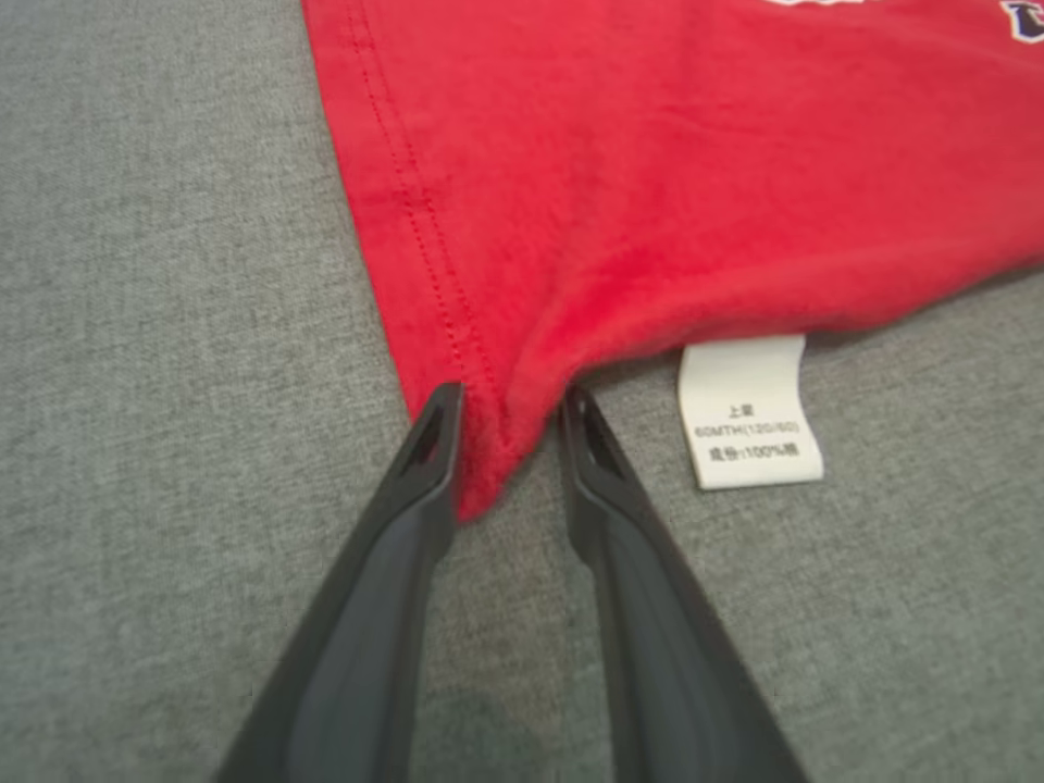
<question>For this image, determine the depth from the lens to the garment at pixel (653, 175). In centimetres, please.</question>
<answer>12.5 centimetres</answer>
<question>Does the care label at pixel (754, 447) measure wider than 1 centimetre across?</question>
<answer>yes</answer>
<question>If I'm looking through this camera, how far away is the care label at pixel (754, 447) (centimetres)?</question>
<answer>10.0 centimetres</answer>
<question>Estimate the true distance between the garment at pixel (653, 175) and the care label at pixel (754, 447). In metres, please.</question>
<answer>0.067 metres</answer>
